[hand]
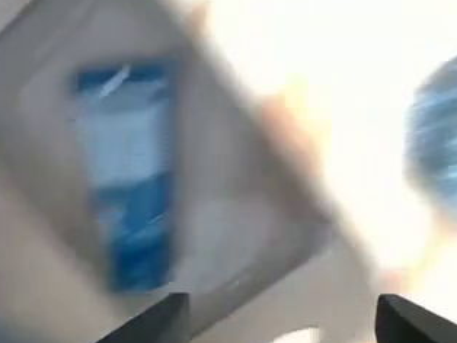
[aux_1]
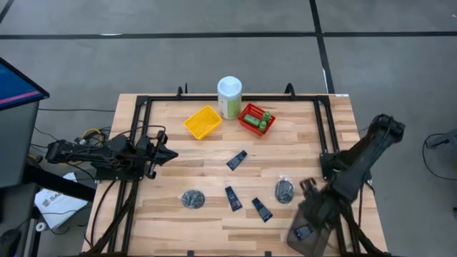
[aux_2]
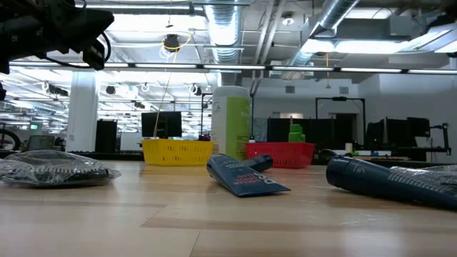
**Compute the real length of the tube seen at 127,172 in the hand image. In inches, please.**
4.3

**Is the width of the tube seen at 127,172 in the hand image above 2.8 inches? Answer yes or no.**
No.

